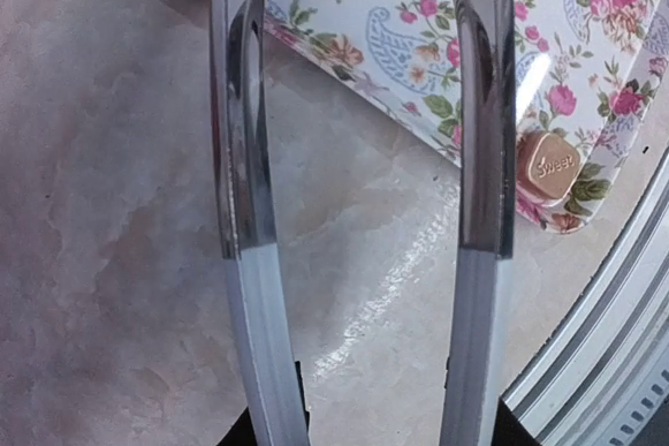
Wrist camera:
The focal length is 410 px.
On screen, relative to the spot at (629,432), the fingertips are higher.
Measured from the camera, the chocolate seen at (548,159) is 0.159 m away.
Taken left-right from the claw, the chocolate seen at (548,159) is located 0.074 m right.
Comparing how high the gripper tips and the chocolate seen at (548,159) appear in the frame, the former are lower.
